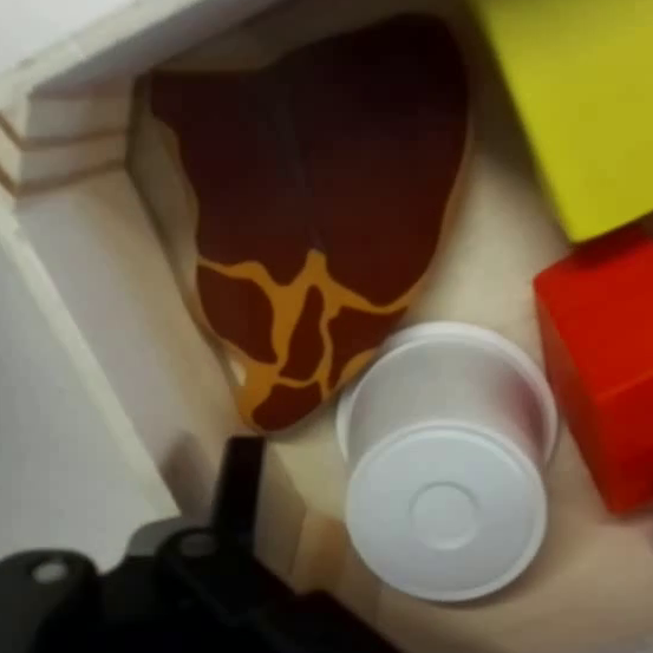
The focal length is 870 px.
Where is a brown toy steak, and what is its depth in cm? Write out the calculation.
Pixel: (318, 177)
Edges: (291, 54), (364, 363)
Size in pixels = √((364 - 291)² + (363 - 54)²) = 318 px
Actual size ≈ 6.3 cm
Depth = focal length × actual size / size in pixels = 870 × 6.3 / 318 = 17.2 cm
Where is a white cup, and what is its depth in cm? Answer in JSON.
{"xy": [445, 511], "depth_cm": 15.8}
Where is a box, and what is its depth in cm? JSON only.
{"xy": [129, 331], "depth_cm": 16.7}
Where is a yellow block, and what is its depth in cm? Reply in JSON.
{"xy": [603, 93], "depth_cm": 14.7}
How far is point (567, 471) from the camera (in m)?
0.191
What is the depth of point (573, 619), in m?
0.173
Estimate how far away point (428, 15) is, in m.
0.163
